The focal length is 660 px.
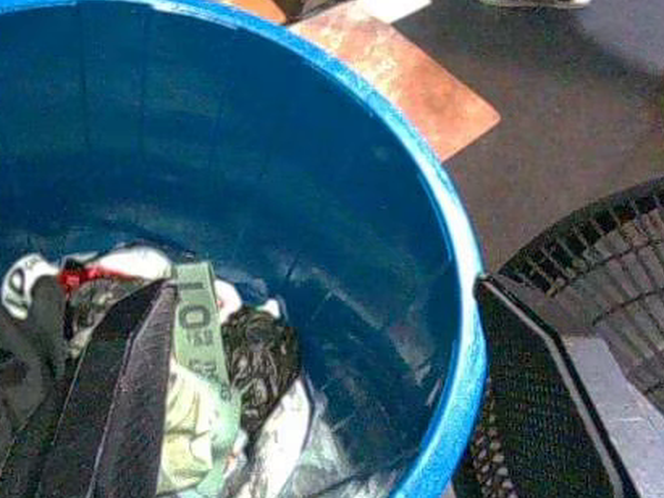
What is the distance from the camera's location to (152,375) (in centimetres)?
9.5

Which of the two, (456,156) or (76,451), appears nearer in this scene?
(76,451)

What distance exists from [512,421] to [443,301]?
0.199 m

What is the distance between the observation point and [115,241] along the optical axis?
492 mm

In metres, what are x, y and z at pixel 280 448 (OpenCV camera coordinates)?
(-0.035, 0.130, 0.432)

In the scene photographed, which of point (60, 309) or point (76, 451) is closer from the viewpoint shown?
point (76, 451)

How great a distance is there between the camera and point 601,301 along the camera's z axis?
1.203 ft

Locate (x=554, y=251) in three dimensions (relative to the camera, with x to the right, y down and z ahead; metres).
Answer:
(0.120, 0.001, 0.370)

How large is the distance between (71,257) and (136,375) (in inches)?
16.63

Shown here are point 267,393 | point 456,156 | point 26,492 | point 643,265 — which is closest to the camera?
point 26,492

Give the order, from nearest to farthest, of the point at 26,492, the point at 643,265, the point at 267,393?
the point at 26,492, the point at 643,265, the point at 267,393

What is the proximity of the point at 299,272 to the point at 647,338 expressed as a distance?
207 mm

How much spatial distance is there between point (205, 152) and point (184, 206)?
0.193 feet

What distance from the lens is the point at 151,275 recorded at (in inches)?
18.78

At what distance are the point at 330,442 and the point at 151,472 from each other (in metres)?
0.359

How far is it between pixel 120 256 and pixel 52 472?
0.435 m

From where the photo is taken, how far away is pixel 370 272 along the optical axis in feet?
1.235

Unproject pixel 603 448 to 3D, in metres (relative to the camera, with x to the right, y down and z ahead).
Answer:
(0.030, 0.022, 0.077)

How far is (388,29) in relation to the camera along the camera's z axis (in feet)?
3.990

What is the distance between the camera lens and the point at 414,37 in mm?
1222

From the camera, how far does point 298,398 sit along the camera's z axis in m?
0.456

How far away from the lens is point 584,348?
8.9 centimetres

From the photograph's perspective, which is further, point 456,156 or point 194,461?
point 456,156
